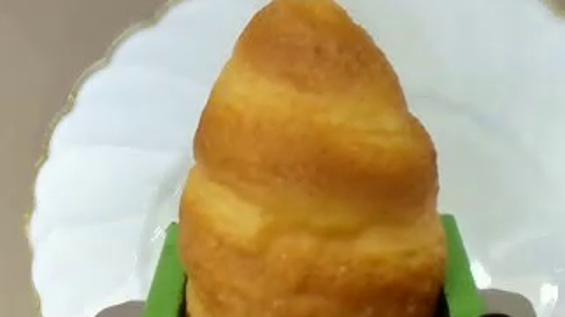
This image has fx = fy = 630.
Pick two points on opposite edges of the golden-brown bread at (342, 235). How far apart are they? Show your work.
Actual span ≈ 5.1 cm
Edge pixels: (178, 230), (445, 239)
Span in the image = √((445 − 178)² + (239 − 230)²) = 267 px
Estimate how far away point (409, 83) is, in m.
0.17
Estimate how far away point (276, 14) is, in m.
0.11
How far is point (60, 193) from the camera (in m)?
0.20
